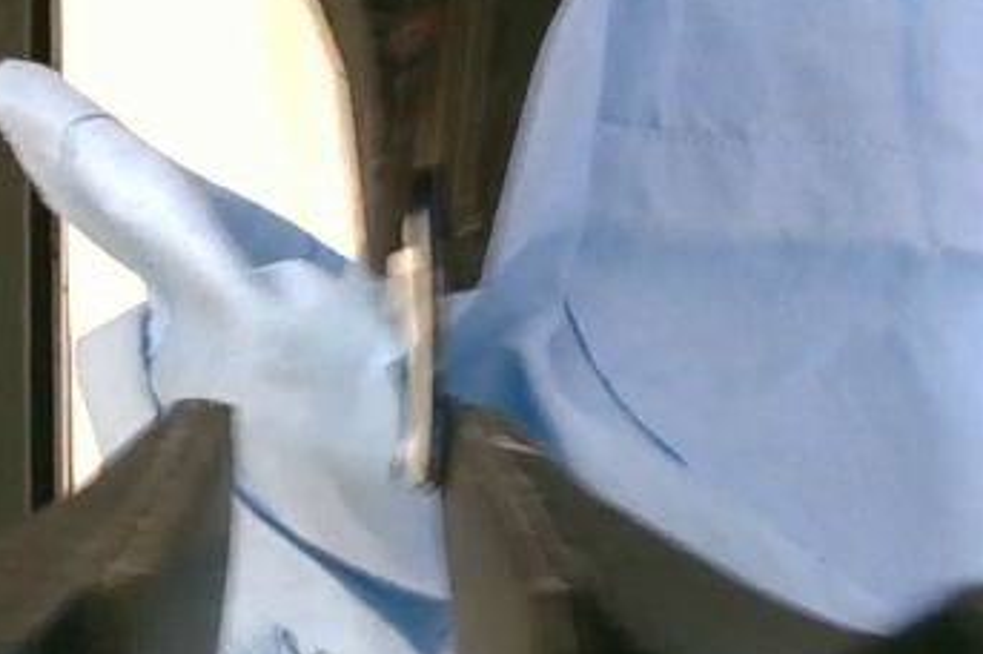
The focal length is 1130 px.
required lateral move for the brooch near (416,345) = Right.
